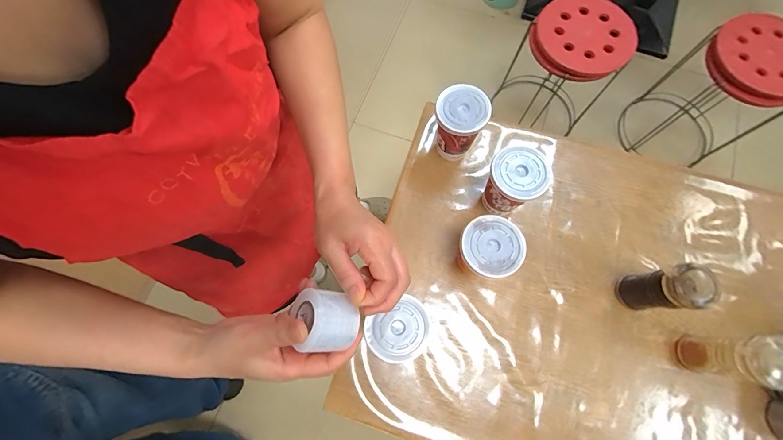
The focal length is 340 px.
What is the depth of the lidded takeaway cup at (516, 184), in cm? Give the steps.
Opposite edges: (487, 180), (551, 180)
True span ≈ 10.5 cm
Span in pixels = 551 - 487 = 64 px
Depth = focal length * true span / span in pixels = 340 * 10.5 / 64 = 55.8 cm
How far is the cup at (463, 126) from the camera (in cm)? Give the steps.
Opposite edges: (460, 83), (460, 158)
True span ≈ 13.0 cm
Span in pixels = 158 - 83 = 75 px
Depth = focal length * true span / span in pixels = 340 * 13.0 / 75 = 58.9 cm
